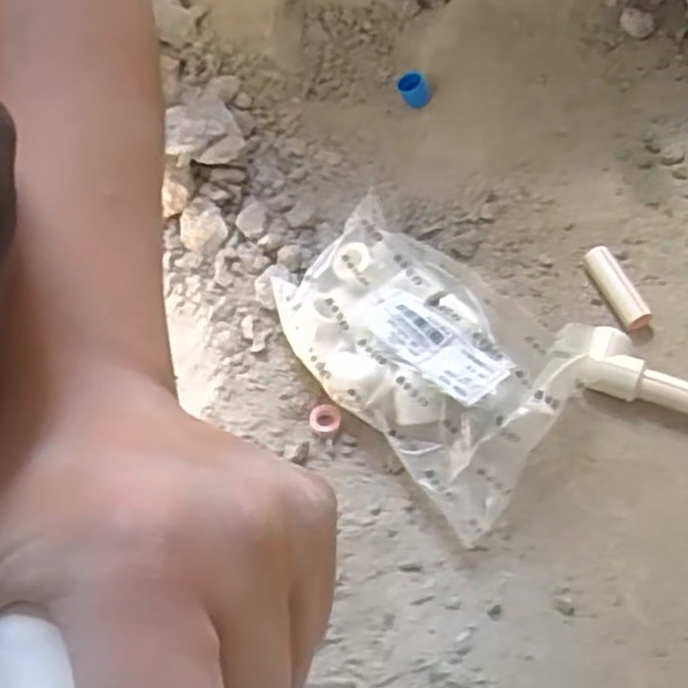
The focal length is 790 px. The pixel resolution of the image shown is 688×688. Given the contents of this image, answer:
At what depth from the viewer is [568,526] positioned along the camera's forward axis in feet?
1.61

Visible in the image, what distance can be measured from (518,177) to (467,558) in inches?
11.82

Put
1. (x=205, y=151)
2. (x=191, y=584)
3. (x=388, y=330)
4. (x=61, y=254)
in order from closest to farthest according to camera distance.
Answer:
(x=191, y=584)
(x=61, y=254)
(x=388, y=330)
(x=205, y=151)

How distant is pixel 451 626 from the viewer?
0.48m

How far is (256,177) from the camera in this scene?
2.096 feet

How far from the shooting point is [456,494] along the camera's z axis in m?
0.48

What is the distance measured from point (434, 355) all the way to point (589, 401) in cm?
11.4

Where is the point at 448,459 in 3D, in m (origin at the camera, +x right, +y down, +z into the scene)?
(0.067, 0.074, 0.496)

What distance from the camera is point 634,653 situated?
17.84 inches

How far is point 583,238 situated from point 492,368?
0.508ft

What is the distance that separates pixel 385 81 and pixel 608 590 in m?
0.46

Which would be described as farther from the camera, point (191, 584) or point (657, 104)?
point (657, 104)

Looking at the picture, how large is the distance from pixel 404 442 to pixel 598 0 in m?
0.44

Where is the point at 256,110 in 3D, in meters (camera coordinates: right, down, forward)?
(-0.071, -0.193, 0.667)

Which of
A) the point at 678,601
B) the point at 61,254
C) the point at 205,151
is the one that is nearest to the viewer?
the point at 61,254

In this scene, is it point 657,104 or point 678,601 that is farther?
point 657,104

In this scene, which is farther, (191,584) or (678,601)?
(678,601)

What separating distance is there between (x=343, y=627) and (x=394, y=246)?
0.26 m

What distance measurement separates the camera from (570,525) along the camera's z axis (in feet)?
1.61

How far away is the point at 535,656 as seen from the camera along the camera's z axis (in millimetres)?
462

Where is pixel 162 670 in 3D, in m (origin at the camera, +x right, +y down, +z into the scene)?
(-0.033, 0.060, 0.149)

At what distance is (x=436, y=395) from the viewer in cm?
49.8

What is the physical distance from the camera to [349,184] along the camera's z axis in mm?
651
